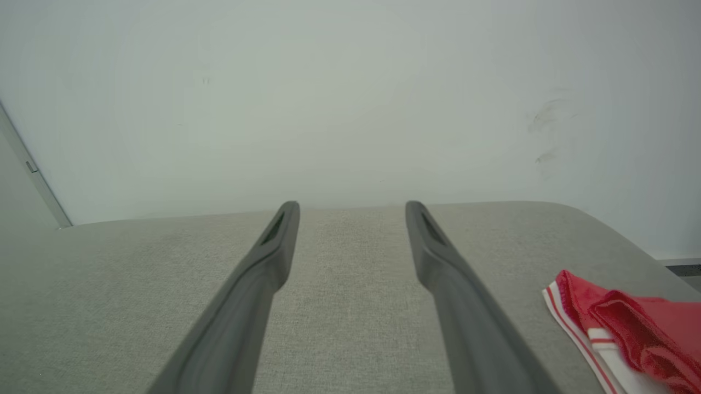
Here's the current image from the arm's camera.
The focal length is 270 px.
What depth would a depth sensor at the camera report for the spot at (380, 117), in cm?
59.3 centimeters
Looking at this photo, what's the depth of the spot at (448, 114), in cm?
57.6 centimeters
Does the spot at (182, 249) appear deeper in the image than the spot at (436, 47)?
no
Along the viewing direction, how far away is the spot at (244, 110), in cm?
62.2 centimeters
